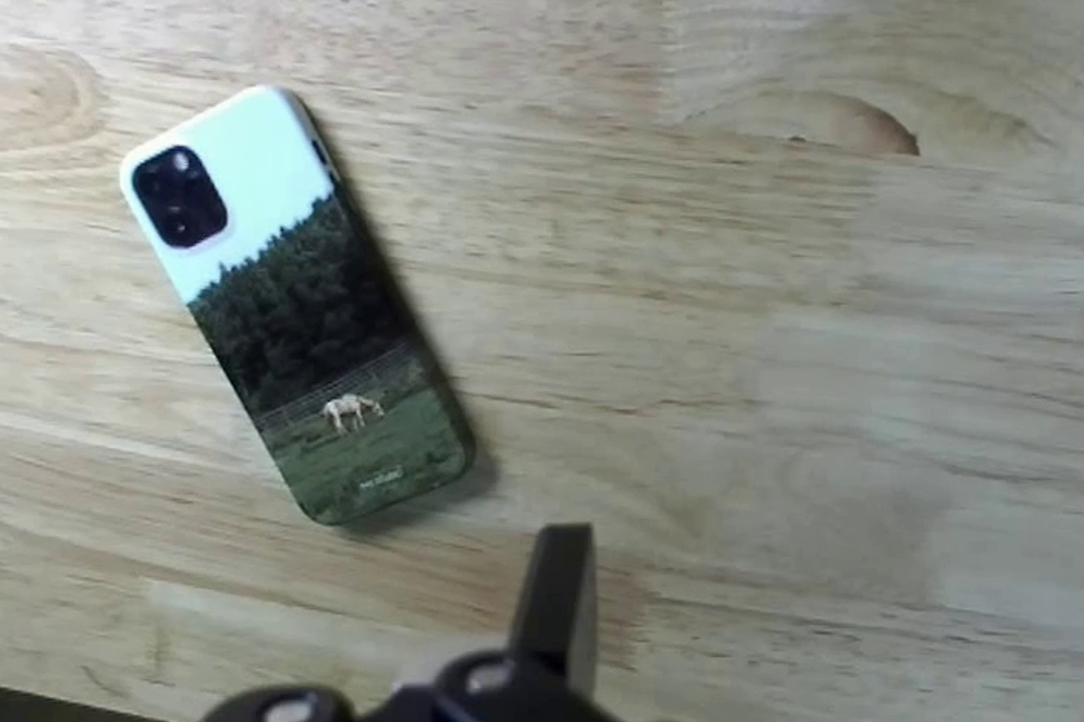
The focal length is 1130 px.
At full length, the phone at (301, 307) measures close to 15 centimeters.
